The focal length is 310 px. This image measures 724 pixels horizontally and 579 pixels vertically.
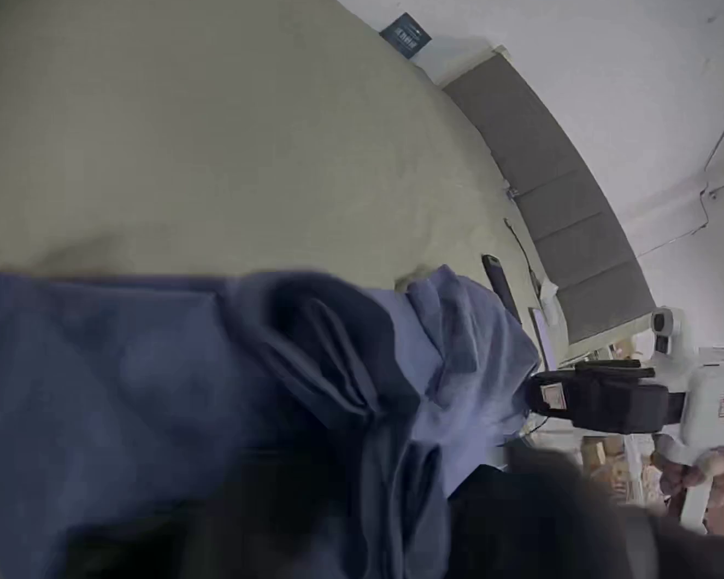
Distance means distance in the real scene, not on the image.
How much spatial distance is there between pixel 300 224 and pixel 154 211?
0.329ft

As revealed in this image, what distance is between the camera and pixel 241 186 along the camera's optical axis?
0.185m

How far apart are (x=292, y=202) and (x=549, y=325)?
28.18 inches

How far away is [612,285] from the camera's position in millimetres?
669

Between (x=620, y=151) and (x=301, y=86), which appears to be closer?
(x=301, y=86)

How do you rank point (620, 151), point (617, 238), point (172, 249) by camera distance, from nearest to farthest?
1. point (172, 249)
2. point (617, 238)
3. point (620, 151)

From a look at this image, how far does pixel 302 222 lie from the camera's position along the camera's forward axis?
21.4 cm

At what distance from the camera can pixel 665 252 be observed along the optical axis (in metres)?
2.990

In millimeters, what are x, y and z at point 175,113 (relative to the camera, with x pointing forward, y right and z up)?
(160, -125, 113)

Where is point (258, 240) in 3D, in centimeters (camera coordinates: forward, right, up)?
(18.1, -6.3, 3.0)

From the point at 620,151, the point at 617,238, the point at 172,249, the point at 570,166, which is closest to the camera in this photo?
the point at 172,249

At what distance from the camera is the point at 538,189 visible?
0.825m

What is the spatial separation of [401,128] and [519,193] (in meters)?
0.599

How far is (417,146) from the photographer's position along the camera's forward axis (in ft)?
1.535

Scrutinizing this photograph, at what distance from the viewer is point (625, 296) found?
0.641m

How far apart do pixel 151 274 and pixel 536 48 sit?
1633mm

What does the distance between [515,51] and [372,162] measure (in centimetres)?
131.1

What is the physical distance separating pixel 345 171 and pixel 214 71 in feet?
0.502

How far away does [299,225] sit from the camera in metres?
0.212

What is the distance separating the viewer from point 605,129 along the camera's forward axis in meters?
1.504

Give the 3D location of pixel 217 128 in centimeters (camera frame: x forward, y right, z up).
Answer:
(18.5, -10.3, 11.1)

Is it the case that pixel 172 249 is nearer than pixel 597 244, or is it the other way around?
pixel 172 249

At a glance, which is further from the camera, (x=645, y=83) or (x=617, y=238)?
(x=645, y=83)
